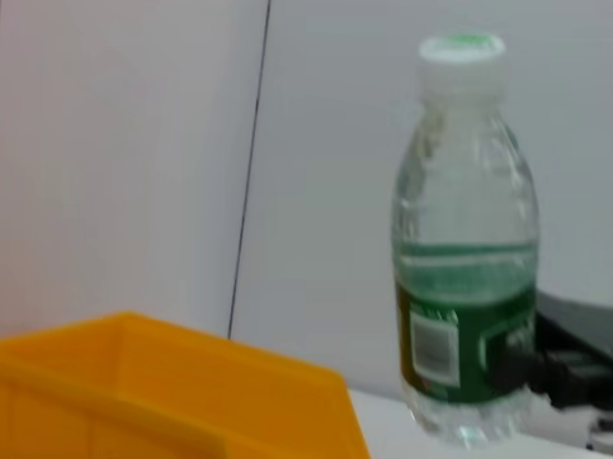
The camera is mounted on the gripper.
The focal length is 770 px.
Please give distance of the surface at (x=15, y=368) from the surface at (x=388, y=359). Measure in cm. Roughly is fine. Write numbers in words.
forty-nine centimetres
Please give distance of the surface at (x=67, y=448) from the surface at (x=373, y=184). Measure in cm. Roughly is fine. Write numbers in words.
forty-nine centimetres
Please give distance of the surface at (x=425, y=38) from the surface at (x=538, y=278). Measure in cm. Roughly is fine. Write numbers in words.
twenty-eight centimetres
